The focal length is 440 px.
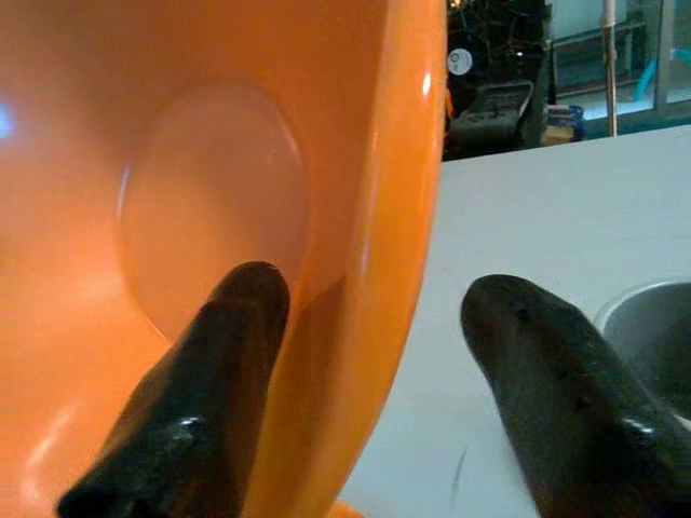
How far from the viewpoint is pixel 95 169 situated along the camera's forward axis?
0.490 feet

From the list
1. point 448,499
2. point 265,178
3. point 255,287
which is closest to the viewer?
point 255,287

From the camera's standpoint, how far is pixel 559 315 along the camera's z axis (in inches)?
2.96

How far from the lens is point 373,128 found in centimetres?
6.5

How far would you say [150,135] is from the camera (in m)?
0.155

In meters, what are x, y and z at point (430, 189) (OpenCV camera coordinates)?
(0.012, -0.010, 0.064)

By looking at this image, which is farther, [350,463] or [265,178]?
[265,178]

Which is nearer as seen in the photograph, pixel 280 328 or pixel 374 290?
pixel 374 290

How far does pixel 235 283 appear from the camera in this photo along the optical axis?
0.088 meters

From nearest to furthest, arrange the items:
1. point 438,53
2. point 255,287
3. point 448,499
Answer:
point 438,53 < point 255,287 < point 448,499

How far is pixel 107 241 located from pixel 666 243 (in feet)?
1.262

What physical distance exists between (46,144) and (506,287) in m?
0.151

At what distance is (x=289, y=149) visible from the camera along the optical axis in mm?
125

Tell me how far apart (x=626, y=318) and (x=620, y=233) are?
0.578ft

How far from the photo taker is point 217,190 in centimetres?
13.2

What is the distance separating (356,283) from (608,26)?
106.6 cm

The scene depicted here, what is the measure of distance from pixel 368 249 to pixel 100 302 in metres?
0.136

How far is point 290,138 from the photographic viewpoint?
0.127m

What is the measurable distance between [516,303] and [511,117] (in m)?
0.621

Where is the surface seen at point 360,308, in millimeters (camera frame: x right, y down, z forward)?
(2, 8, 70)

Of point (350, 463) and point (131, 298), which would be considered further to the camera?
point (131, 298)

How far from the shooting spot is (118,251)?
16.2 centimetres

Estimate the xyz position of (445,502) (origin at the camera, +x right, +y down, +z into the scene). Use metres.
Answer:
(0.054, 0.132, 0.233)
